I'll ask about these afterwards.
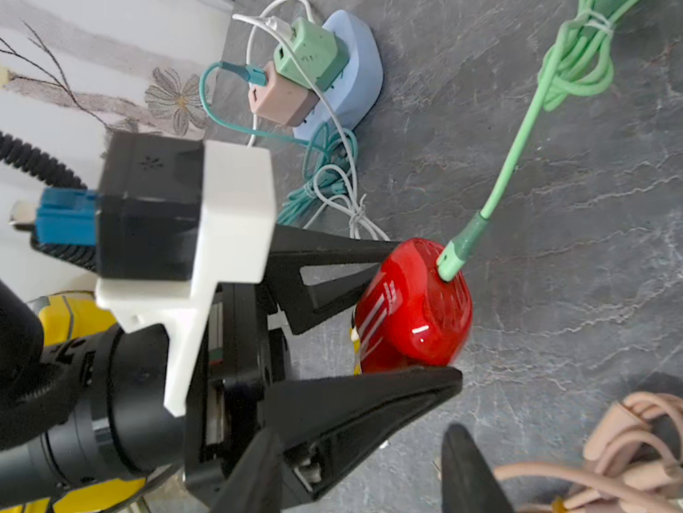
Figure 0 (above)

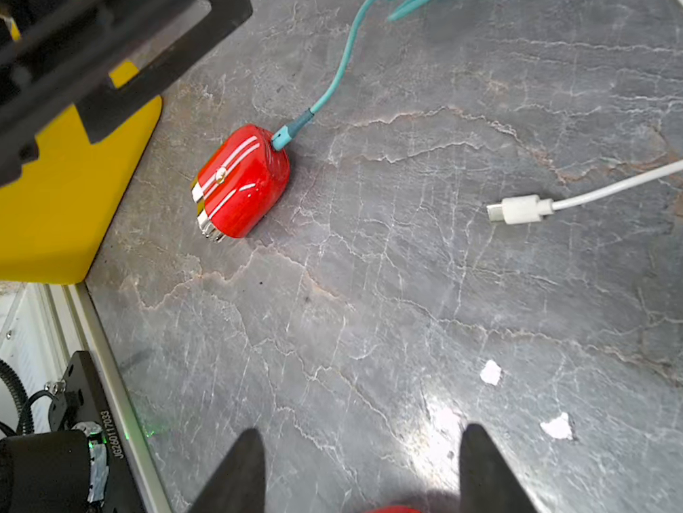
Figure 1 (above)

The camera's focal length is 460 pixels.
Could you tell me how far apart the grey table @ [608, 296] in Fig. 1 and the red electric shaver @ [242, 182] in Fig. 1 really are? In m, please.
0.198
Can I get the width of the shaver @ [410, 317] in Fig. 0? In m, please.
0.048
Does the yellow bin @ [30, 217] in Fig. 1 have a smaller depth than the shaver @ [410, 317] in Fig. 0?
no
